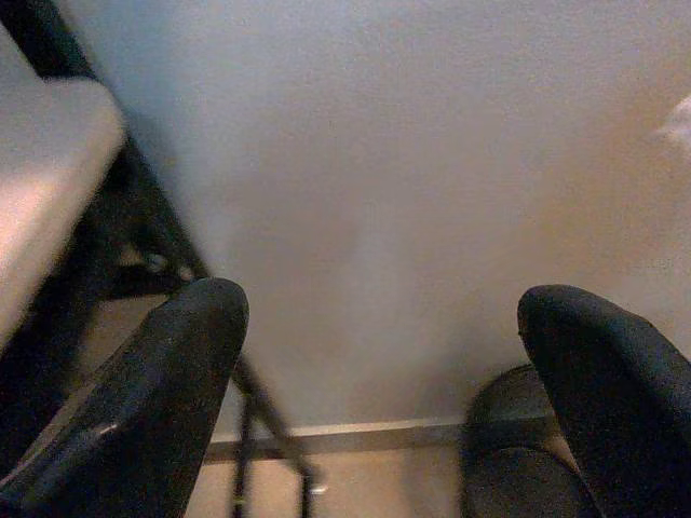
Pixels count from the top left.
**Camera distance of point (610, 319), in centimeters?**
around 7.4 centimeters

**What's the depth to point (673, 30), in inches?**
around 10.9 inches

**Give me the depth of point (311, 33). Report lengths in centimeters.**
around 26.8 centimeters

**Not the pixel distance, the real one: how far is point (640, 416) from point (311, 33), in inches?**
around 10.6 inches

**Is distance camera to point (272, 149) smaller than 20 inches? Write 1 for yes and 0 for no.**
1

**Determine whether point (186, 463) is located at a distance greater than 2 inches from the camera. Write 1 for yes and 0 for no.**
1

